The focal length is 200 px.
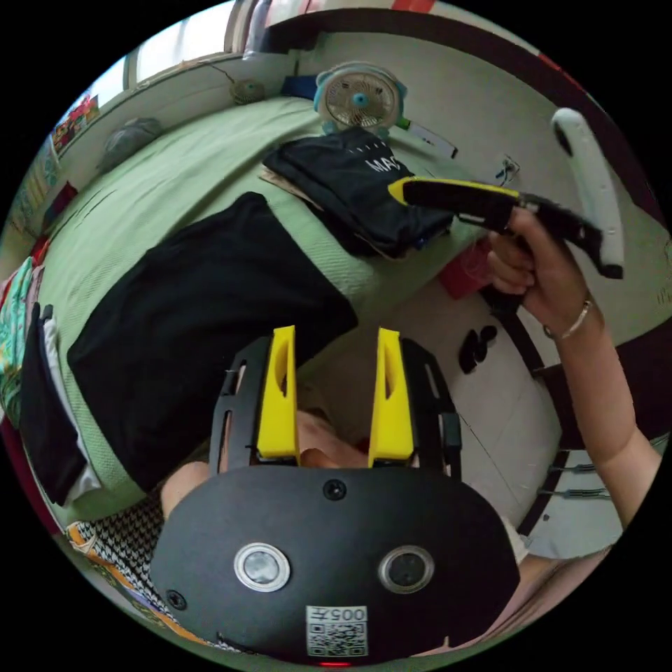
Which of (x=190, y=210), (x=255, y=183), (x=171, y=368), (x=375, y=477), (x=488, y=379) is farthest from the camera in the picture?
(x=488, y=379)

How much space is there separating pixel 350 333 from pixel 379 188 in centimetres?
29.5

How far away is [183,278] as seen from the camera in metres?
0.269

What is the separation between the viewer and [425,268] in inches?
16.70

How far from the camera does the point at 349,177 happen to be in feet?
1.008

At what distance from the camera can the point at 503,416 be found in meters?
0.966

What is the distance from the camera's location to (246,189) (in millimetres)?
341

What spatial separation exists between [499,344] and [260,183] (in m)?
1.525

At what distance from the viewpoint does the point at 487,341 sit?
1.017 metres

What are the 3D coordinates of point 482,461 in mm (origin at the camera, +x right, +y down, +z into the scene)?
(878, 741, 875)

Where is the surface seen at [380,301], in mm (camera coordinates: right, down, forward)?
(80, -78, 377)

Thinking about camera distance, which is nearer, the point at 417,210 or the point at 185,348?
the point at 185,348

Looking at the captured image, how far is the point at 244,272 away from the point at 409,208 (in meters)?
0.326

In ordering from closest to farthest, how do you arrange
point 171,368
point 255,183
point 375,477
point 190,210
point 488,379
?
1. point 375,477
2. point 171,368
3. point 190,210
4. point 255,183
5. point 488,379

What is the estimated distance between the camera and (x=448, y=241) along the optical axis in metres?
0.441

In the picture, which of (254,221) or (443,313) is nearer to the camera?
(254,221)

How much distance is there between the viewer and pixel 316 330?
31.0 cm

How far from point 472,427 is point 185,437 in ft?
4.160

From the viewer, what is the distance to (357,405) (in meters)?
0.821

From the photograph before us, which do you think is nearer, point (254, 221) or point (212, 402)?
point (212, 402)

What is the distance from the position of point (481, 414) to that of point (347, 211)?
124.2 centimetres

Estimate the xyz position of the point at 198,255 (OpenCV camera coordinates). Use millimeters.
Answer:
(-256, -154, 281)
